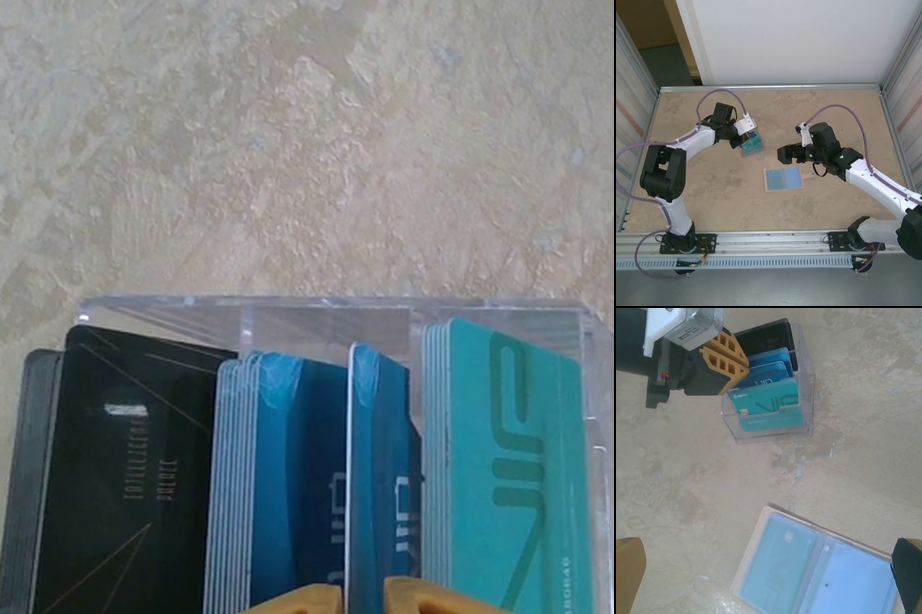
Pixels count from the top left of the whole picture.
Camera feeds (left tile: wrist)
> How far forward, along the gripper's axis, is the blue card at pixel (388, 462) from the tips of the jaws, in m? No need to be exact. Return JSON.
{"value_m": 0.02}
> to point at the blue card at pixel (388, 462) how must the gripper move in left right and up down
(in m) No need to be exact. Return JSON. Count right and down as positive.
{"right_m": 0.01, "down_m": -0.01}
